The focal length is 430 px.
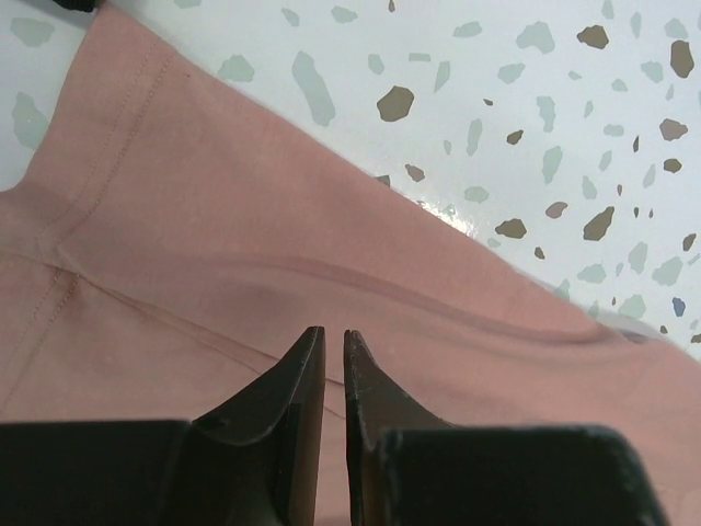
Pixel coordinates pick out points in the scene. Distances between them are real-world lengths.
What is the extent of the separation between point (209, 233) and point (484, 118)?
0.144m

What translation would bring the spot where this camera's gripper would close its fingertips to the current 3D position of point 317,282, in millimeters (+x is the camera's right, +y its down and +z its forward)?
(-11, -17, 56)

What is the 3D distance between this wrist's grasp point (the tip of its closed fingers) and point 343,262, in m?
0.064

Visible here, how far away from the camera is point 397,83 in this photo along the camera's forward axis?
19.7 centimetres

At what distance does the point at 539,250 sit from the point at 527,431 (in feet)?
0.730

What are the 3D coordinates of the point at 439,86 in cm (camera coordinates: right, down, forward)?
(3.9, -8.6, 20.2)

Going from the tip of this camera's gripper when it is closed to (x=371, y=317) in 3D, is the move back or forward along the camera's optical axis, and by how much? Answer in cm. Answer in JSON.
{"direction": "forward", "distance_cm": 6.7}

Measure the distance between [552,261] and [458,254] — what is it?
61 mm

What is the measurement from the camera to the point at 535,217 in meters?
0.231

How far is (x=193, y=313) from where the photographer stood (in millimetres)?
192

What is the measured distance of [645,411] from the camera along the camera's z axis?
0.876ft

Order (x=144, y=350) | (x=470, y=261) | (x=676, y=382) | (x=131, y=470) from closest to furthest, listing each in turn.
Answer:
(x=131, y=470) < (x=144, y=350) < (x=470, y=261) < (x=676, y=382)

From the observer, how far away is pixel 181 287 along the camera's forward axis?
0.618 feet

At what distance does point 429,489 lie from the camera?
0.100 ft

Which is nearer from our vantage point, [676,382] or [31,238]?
[31,238]

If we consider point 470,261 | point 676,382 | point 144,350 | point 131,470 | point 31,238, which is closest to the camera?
point 131,470

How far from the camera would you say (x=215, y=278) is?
192mm

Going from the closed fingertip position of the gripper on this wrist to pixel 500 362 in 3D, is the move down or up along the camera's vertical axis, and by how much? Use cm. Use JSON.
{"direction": "down", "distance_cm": 2.9}

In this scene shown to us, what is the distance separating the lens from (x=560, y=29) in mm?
213

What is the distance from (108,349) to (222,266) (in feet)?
0.199

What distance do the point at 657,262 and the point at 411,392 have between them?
0.578 feet

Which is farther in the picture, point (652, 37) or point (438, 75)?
point (652, 37)

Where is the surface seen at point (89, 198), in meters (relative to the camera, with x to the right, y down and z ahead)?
(-0.109, -0.028, 0.172)

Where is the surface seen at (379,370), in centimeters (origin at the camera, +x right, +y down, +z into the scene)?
(0.5, 2.5, 10.4)

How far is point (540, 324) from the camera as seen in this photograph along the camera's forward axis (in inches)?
9.33

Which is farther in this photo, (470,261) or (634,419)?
(634,419)

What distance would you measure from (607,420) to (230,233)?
250mm
